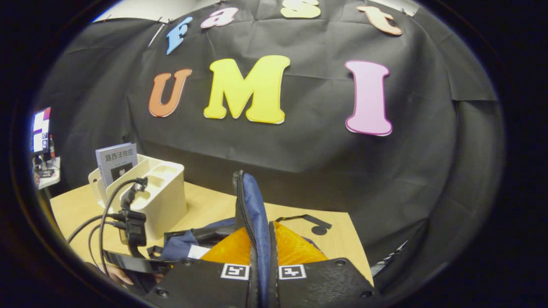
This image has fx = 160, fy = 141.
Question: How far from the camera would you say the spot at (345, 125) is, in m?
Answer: Around 0.494 m.

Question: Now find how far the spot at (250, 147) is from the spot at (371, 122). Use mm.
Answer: Around 436 mm.

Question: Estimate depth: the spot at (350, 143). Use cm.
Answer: Around 50.1 cm.

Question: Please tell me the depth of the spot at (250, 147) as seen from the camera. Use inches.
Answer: Around 23.6 in.

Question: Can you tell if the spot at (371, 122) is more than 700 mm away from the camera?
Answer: No.

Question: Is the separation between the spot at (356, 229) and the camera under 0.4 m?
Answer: No.

